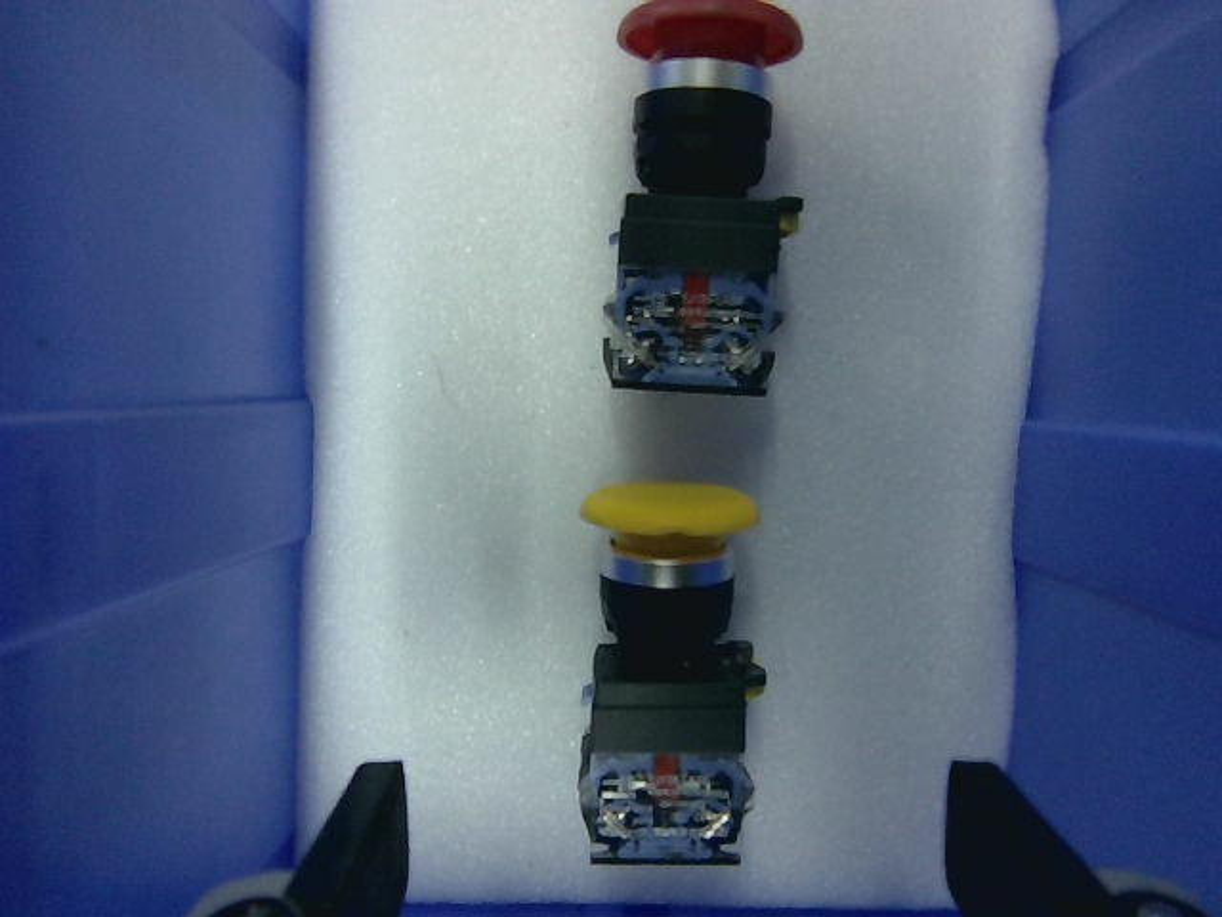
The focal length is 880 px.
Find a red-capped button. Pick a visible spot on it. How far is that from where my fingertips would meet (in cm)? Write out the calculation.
Where the fingertips would meet: at (684, 779), depth ~ 16.0 cm
Red-capped button: at (728, 29), depth ~ 17.5 cm
Ahead = object depth - fingertip depth = 17.5 - 16.0 = 1.5 cm
Right of the fingertips ~ 1.0 cm
Down from the fingertips ~ -14.3 cm
Total distance = sqrt(ahead**2 + right**2 + down**2) = sqrt(1.5**2 + 1.0**2 + (-14.3)**2) = 14.4 cm
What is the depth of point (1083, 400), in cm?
19.3
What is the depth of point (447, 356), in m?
0.211
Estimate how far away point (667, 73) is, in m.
0.177
